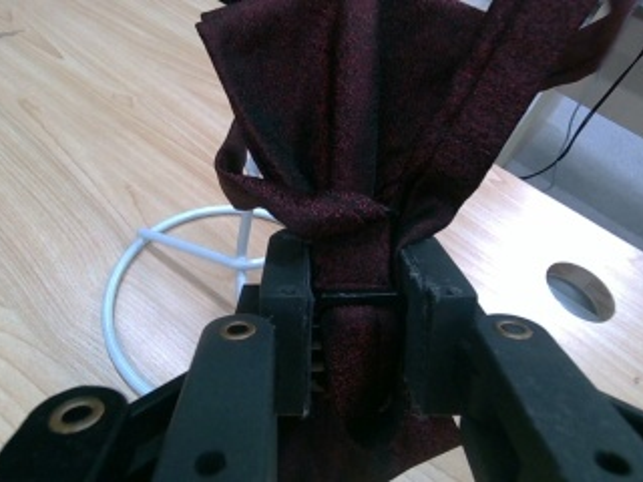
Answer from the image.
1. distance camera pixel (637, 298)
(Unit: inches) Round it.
12 in.
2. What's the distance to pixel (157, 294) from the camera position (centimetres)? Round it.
23 cm.
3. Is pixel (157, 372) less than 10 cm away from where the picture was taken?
Nope.
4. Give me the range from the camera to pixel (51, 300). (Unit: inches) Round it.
9 in.
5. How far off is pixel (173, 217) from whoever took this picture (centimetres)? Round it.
26 cm.
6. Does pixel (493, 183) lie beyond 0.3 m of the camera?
Yep.
